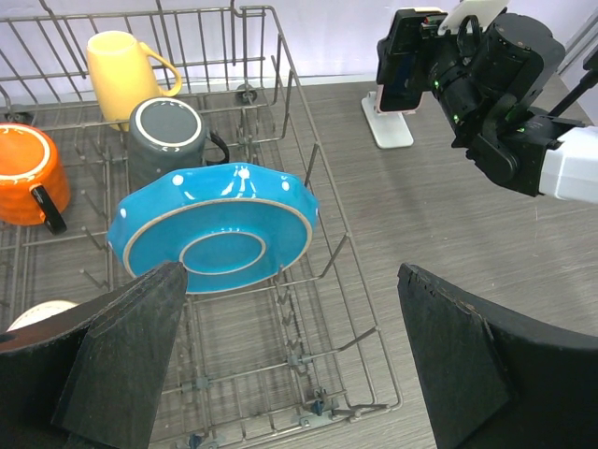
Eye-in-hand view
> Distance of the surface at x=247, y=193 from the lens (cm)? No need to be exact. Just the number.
28
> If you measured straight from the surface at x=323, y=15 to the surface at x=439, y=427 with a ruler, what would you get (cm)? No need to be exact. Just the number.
64
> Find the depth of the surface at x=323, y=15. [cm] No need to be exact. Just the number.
61
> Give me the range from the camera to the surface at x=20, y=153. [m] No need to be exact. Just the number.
0.39
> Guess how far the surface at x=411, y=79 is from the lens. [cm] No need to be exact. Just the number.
48
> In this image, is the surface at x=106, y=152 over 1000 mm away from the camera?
No.
